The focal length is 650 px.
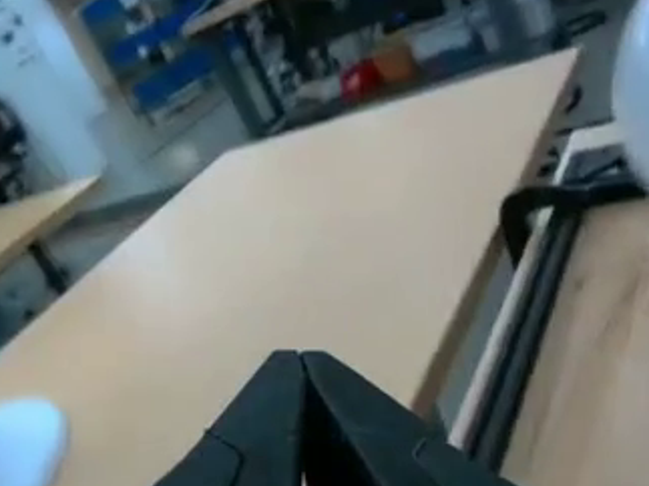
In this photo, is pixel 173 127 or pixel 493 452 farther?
pixel 173 127

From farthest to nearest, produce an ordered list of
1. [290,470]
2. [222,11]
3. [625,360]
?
[222,11], [625,360], [290,470]

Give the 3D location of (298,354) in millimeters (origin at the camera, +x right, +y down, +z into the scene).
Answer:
(-4, 17, 101)

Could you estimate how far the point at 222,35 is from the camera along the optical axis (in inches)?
110.10

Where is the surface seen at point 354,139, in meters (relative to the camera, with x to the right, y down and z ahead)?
(0.044, -0.167, 1.078)

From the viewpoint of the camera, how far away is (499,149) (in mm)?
807

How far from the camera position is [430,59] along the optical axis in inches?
101.48

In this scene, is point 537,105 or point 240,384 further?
point 537,105

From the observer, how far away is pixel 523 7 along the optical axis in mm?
2333

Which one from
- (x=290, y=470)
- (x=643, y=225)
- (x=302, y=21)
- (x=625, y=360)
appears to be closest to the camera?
(x=290, y=470)

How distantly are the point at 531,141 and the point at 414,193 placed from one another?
0.14 metres

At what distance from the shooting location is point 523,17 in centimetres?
231.7

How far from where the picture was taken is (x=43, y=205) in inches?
59.75

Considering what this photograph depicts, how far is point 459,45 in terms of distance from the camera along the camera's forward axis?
250.9 cm

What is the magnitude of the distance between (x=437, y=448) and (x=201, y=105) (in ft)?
18.49

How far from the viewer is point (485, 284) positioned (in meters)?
0.59

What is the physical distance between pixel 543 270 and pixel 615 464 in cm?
19.8

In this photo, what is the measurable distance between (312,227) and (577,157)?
31.5cm

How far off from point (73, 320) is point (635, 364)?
28.80 inches

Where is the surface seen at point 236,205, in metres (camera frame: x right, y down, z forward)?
(-0.146, -0.059, 1.045)

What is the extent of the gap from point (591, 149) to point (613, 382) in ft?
1.05

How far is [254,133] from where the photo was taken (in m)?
2.89

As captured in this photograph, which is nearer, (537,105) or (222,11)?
(537,105)
